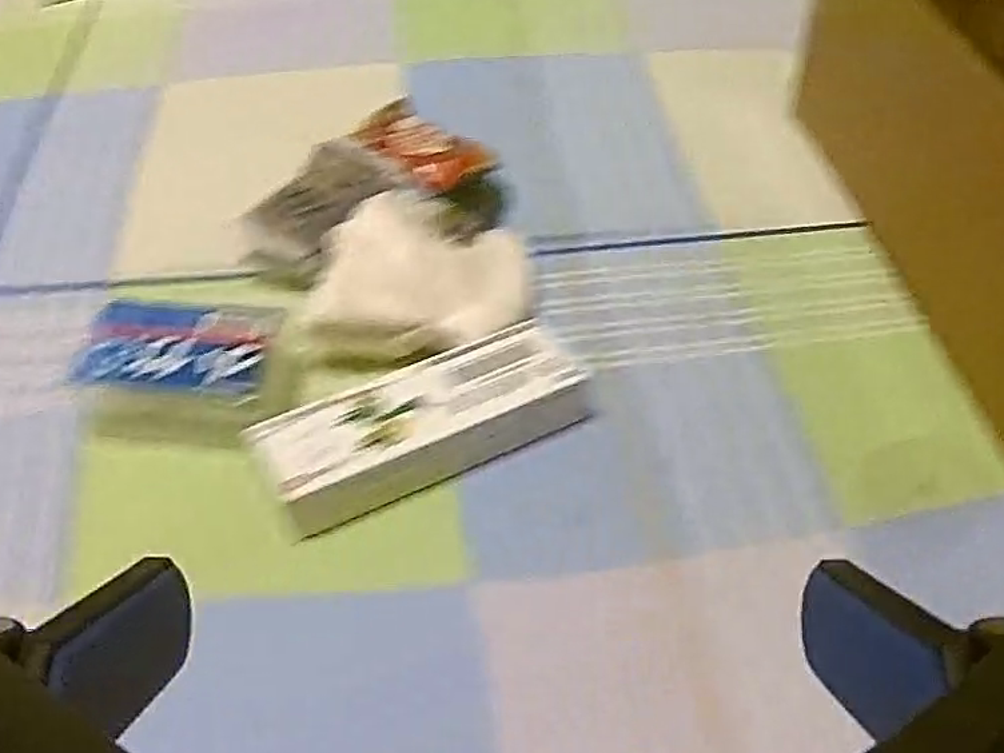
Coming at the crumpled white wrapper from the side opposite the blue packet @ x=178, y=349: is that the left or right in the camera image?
right
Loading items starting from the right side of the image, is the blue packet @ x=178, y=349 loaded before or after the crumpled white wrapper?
after
